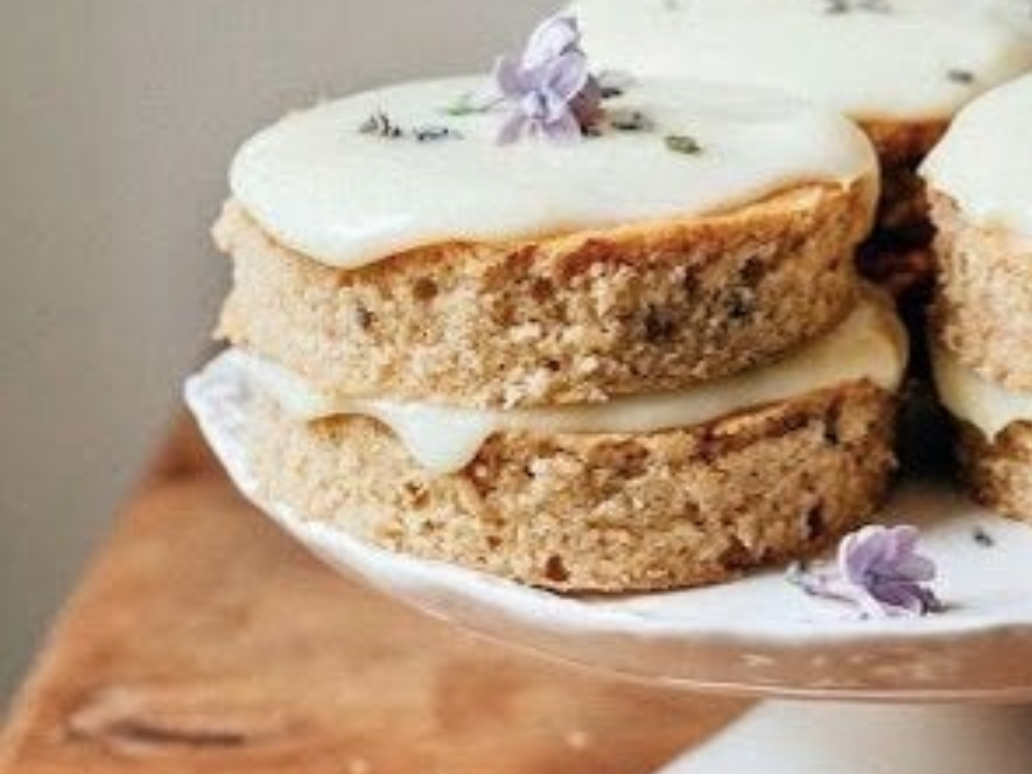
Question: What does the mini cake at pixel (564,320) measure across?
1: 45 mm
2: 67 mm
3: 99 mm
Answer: 3

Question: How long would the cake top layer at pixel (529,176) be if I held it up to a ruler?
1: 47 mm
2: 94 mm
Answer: 2

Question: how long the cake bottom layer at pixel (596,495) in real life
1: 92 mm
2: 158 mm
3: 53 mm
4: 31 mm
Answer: 1

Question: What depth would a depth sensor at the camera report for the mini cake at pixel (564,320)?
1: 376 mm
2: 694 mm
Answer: 2

